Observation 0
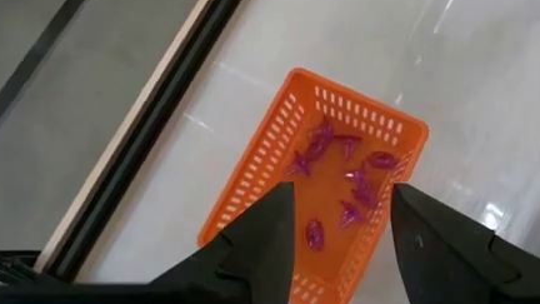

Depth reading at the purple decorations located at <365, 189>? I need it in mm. 327
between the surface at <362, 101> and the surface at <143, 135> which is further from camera surface at <143, 135>
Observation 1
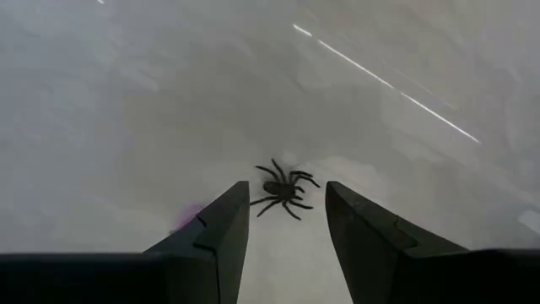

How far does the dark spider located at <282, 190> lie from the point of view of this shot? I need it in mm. 137
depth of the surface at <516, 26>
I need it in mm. 116
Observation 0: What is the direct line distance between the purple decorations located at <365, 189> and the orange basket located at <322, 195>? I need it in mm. 36
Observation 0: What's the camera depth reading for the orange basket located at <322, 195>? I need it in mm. 337
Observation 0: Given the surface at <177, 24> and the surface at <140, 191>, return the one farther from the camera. surface at <177, 24>
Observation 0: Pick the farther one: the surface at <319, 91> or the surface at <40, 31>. surface at <40, 31>
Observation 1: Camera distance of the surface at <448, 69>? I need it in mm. 121
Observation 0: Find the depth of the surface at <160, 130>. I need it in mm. 388
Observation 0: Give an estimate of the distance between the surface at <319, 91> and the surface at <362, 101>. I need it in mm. 40
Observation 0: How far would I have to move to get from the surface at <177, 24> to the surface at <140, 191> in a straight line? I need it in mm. 1169
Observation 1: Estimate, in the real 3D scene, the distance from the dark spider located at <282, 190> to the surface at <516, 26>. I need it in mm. 124
